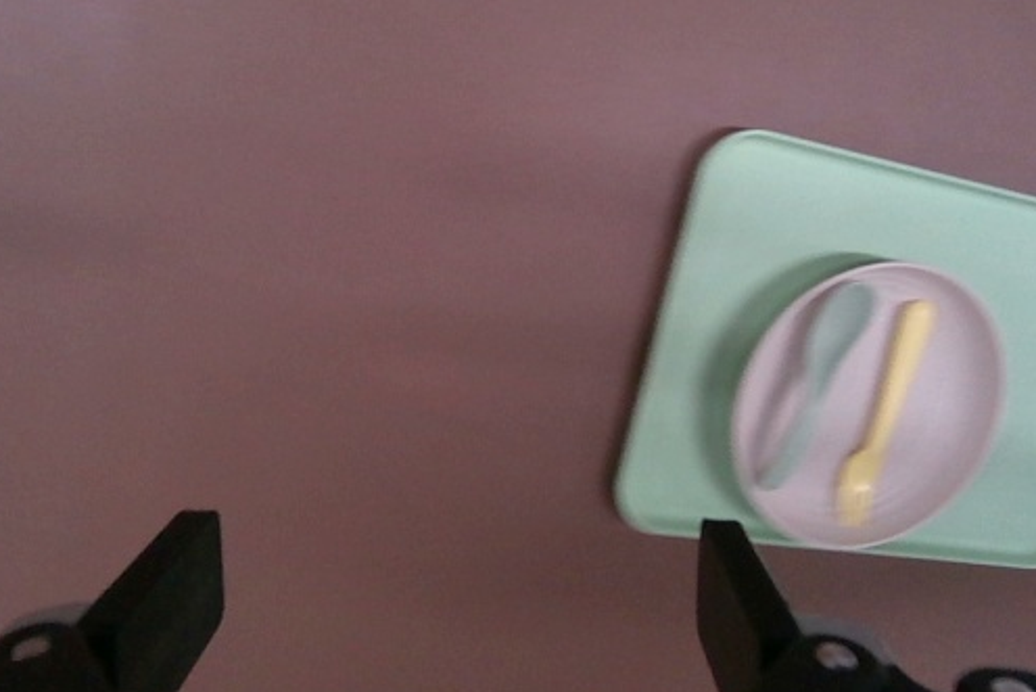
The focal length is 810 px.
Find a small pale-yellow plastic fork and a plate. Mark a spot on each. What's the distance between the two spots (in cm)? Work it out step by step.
Small pale-yellow plastic fork: pixel (861, 469), depth ≈ 53.5 cm
Plate: pixel (953, 404), depth ≈ 54.5 cm
Difference across the image ≈ 7.9 cm
Depth difference = 54.5 - 53.5 = 1.0 cm
Straight-line distance = sqrt(difference across the image^2 + depth difference^2) = sqrt(7.9^2 + 1.0^2) = 8.0 cm
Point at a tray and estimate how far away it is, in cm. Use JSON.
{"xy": [786, 212], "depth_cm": 51.0}
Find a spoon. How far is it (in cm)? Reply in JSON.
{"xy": [846, 310], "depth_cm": 51.9}
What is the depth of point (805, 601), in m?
0.57
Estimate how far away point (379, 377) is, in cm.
47.7
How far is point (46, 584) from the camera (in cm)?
45.6
